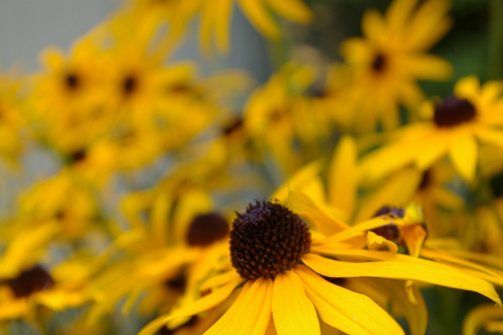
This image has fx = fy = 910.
### Quick question, how long is the yellow petal near (400,272), in cm?
4 centimetres

### Does the dark purple seed cone near (267,240) surpass 3 centimetres in width?
nope

### What distance separates the yellow flower near (289,306) from the black-eyed susan flower near (469,128), in cm?
10 centimetres

